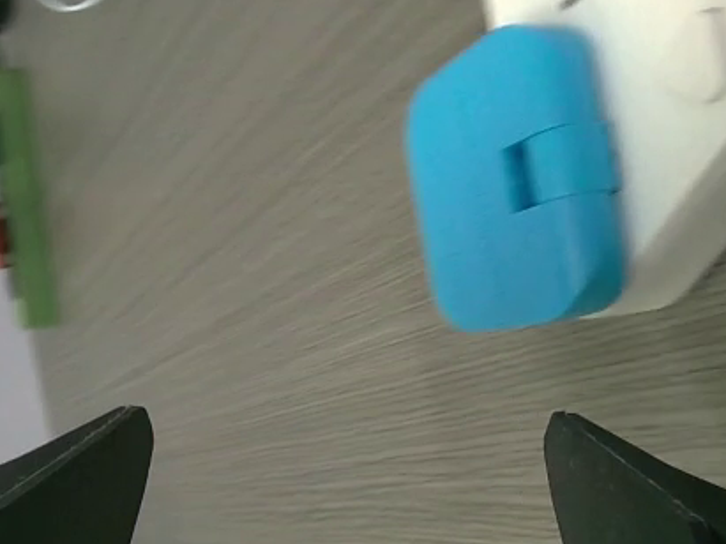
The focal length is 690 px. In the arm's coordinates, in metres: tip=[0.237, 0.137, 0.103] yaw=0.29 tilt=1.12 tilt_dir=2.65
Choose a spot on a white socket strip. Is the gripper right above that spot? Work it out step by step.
White socket strip: pixel (707, 82)
Spot straight below the gripper: (600, 376)
Error right in the picture ≈ 0.047 m
Error up in the picture ≈ 0.070 m
Picture right, in the arm's axes = (cos(yaw), sin(yaw)) = (cos(0.29), sin(0.29)) = (0.958, 0.286)
Picture up, in the arm's axes = (-sin(yaw), cos(yaw)) = (-0.286, 0.958)
Move = error right × picture right + error up × picture up = 0.047 × (0.958, 0.286) + 0.070 × (-0.286, 0.958) = (0.025, 0.081) m
New position = tip + move = (0.237, 0.137) + (0.025, 0.081) = (0.262, 0.218) m
Distance to move = √(0.025² + 0.081²) = 0.085 m
Lined up (within 0.02 m)? 0.085 ≥ 0.02, so no
